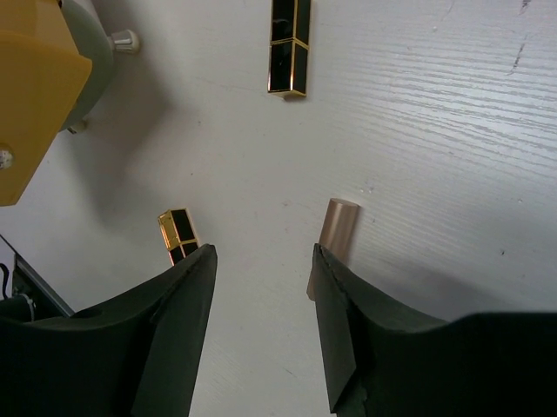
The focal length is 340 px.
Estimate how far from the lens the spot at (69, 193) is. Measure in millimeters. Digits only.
511
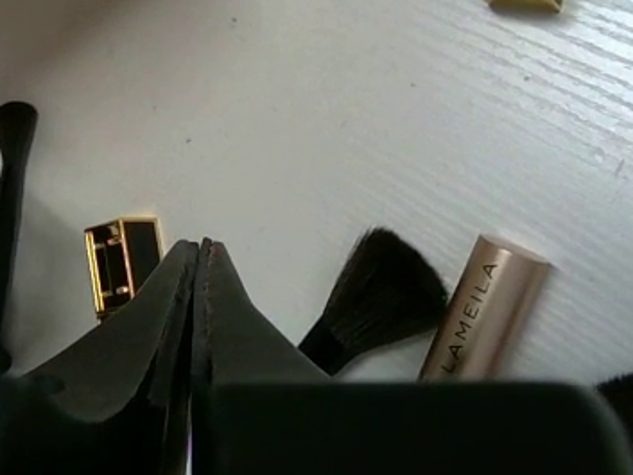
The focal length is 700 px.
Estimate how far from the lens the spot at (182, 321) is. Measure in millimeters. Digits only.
103
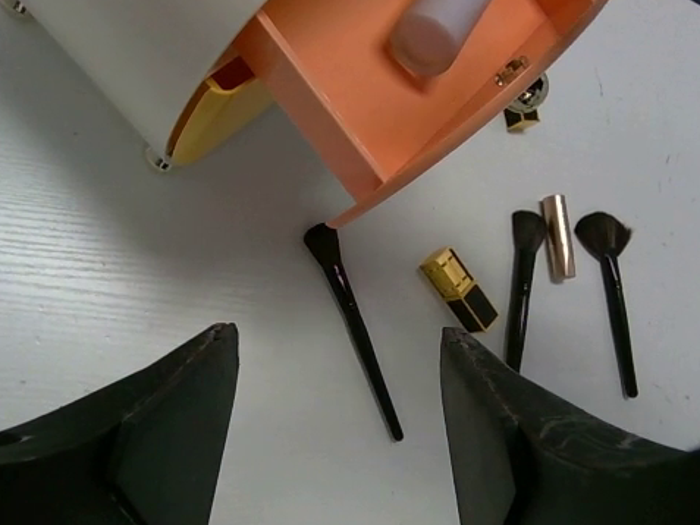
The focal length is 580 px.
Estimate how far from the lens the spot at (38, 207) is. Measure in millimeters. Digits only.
349
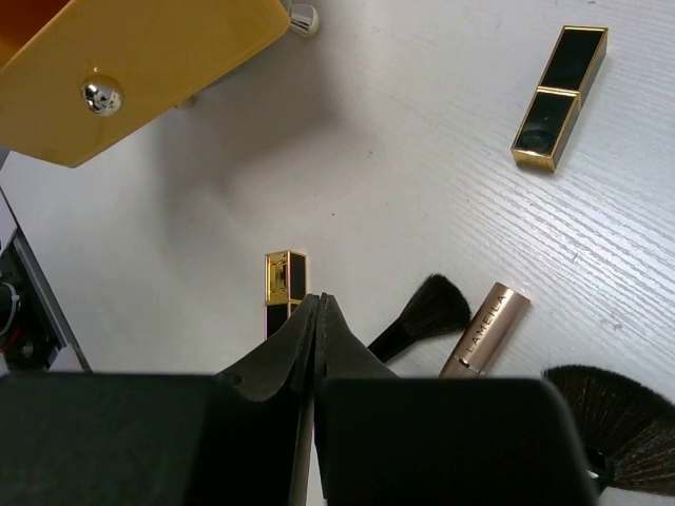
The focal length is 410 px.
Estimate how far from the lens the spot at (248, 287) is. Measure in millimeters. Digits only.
340
